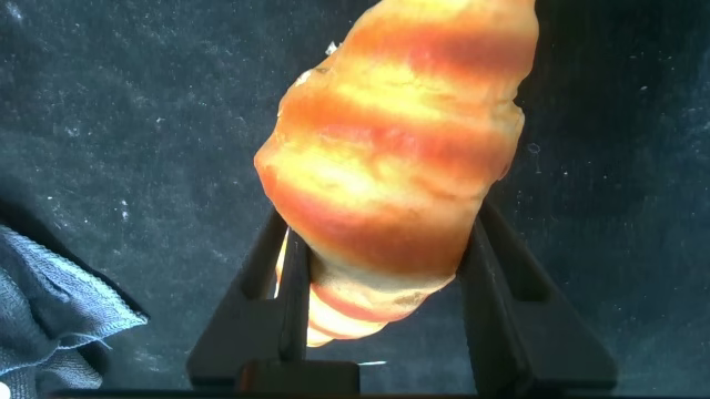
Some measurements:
From the viewpoint of this photo, point (480,353) is 100 millimeters away.
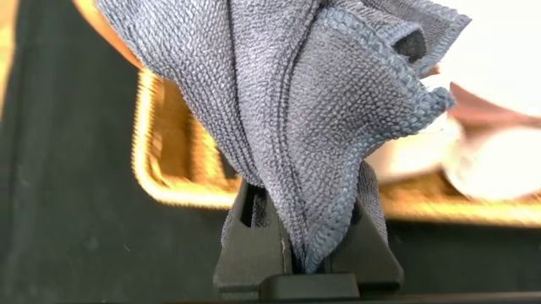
From the viewpoint of this photo, point (424,269) is 203 millimeters away.
